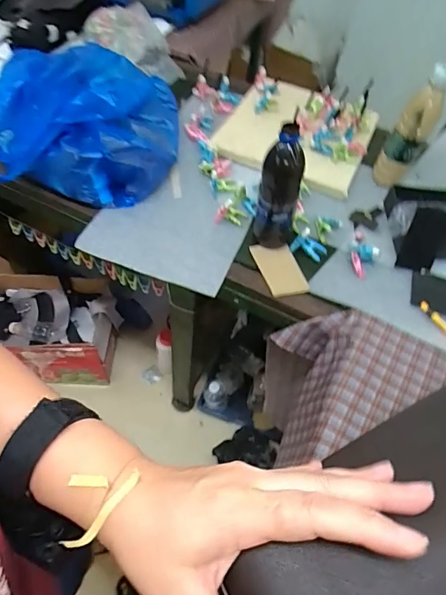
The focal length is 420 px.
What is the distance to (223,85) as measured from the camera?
3.144ft

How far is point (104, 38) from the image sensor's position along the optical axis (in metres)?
1.034

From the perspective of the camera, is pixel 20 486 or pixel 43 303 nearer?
pixel 20 486

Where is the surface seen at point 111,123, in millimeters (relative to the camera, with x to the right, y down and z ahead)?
(-196, -307, 715)

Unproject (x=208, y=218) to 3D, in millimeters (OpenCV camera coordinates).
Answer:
(-26, -144, 744)

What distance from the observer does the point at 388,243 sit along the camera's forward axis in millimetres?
743

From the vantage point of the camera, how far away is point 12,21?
3.440 ft

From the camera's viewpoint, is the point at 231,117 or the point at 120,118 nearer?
the point at 120,118

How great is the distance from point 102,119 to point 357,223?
496 millimetres

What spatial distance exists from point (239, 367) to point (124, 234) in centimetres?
76.0

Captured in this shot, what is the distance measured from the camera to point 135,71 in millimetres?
874

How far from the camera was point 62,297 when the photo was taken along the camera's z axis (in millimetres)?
1262

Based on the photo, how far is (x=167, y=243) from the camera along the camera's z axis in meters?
0.701

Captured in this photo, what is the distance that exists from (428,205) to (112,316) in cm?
90.7

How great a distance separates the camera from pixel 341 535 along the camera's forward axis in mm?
178

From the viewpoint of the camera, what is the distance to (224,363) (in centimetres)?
137.5

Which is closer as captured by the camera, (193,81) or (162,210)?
(162,210)

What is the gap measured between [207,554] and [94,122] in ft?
2.325

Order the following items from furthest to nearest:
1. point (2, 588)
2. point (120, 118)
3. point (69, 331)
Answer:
point (69, 331), point (120, 118), point (2, 588)

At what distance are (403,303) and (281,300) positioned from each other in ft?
0.668

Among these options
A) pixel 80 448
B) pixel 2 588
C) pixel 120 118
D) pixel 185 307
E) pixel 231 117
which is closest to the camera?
pixel 2 588

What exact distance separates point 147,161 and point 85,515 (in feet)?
2.055

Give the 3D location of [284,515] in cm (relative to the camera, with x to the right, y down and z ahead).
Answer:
(2.6, 9.2, 18.3)
